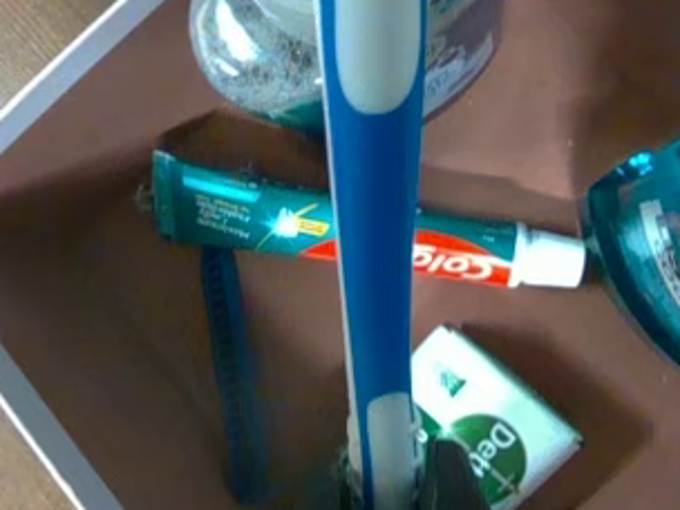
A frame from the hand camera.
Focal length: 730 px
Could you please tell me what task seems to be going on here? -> A gripper seems to be picking up or placing a blue and white handled item among toiletries in a tray.
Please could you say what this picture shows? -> It shows a close view from above of toiletries in a brown tray, with a blue and white handle in the foreground.
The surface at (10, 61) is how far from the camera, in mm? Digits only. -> 285
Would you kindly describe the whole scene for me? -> A brown tray with pale edges holds a Colgate toothpaste tube, a Dettol box, a clear bottle-like container and a teal container at the right edge. A long blue and white handle stands out in front of them, held near the bottom of the view. A dark blue, narrow item with a ridged or toothed look also lies in the tray.
